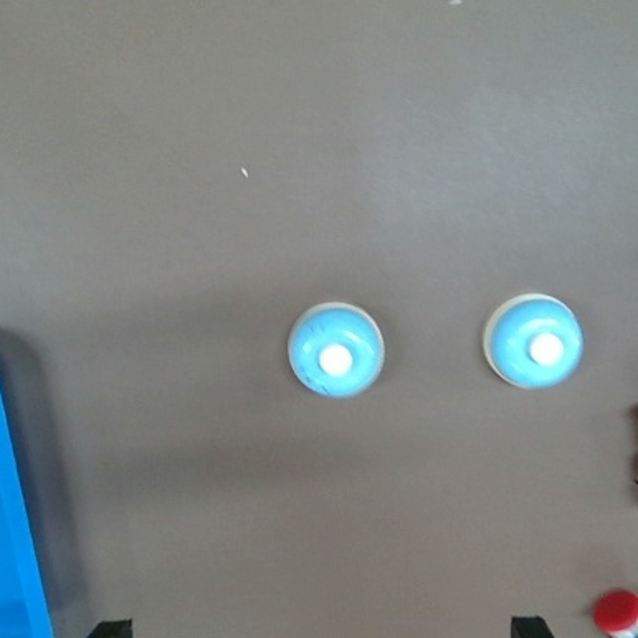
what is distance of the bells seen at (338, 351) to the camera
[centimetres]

39.9 cm

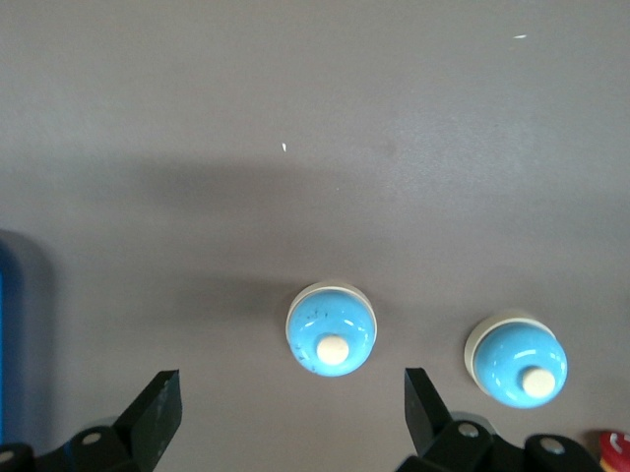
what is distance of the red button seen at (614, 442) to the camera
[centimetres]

27.9 cm

